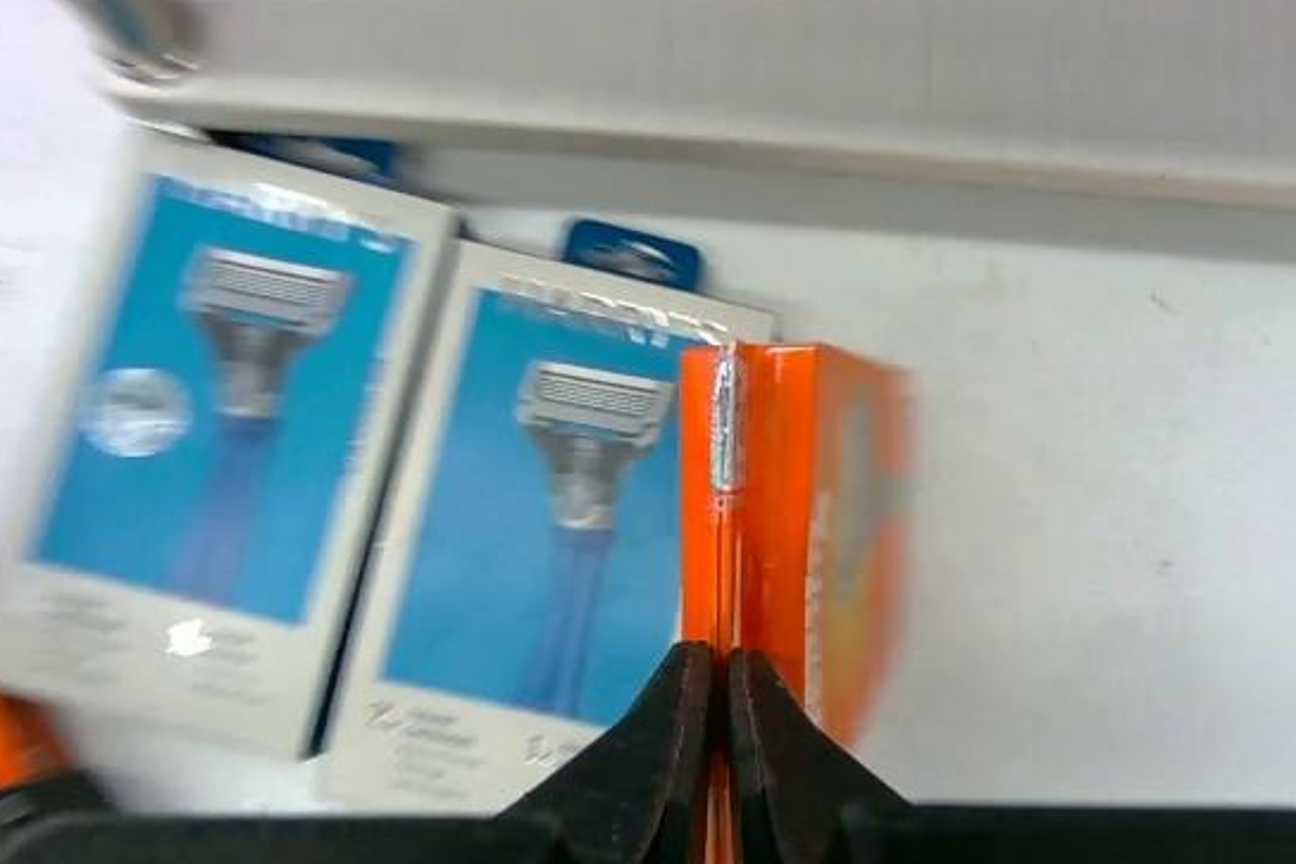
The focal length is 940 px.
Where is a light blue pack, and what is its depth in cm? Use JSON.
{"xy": [232, 382], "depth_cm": 30.2}
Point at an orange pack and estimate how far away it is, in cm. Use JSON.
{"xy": [808, 382], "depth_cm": 16.2}
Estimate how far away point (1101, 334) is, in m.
0.359
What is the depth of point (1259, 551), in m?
0.358
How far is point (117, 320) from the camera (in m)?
0.301
